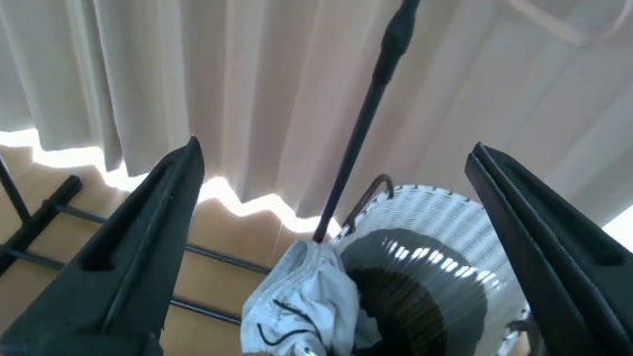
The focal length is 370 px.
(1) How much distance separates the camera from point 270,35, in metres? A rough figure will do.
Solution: 0.78
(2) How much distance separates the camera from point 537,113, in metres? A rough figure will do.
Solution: 0.85
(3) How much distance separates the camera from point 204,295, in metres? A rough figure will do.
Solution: 0.93
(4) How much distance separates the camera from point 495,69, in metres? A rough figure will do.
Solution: 0.78
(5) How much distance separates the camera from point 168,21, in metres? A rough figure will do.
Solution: 0.78
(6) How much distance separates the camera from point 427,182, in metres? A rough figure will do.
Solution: 1.03
